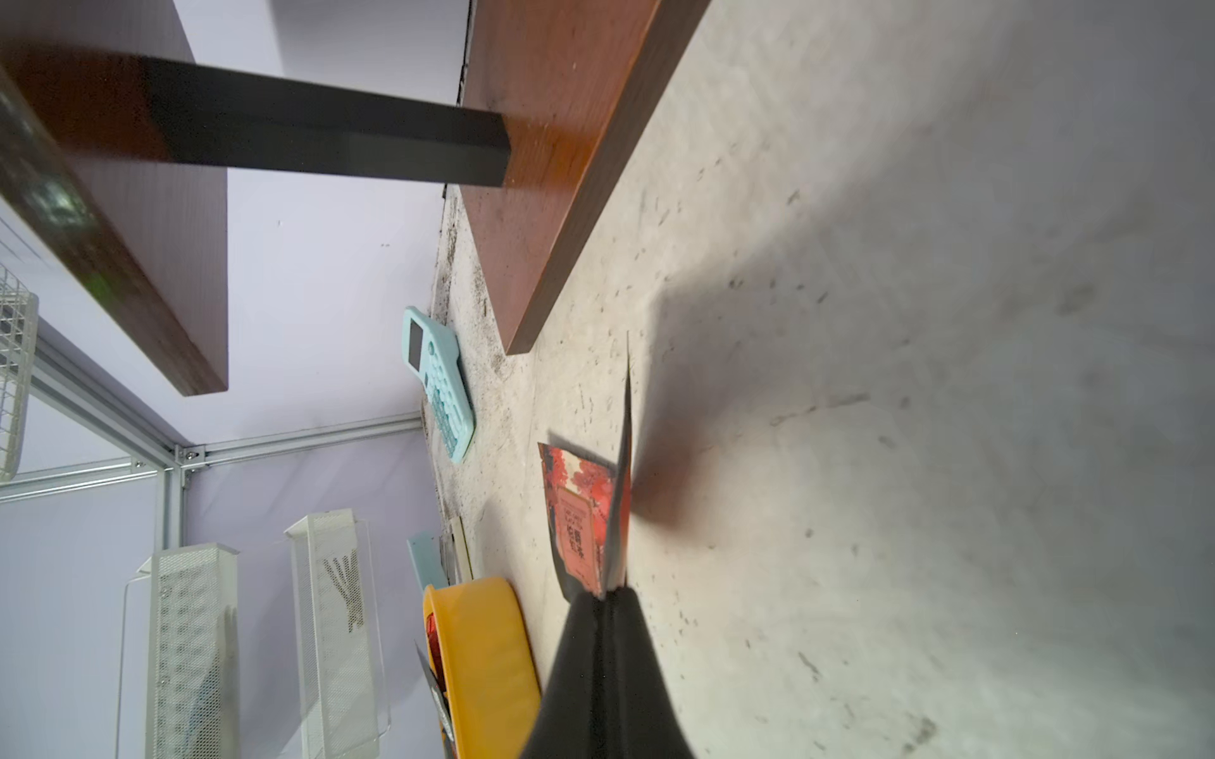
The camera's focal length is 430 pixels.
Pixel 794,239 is 0 inches above the tabletop.
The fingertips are 2 inches off the tabletop.
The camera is 4 inches above the tabletop.
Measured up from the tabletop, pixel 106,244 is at 6 inches.
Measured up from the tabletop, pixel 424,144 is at 2 inches.
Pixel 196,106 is 5 inches above the tabletop.
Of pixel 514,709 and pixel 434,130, pixel 434,130 is higher.
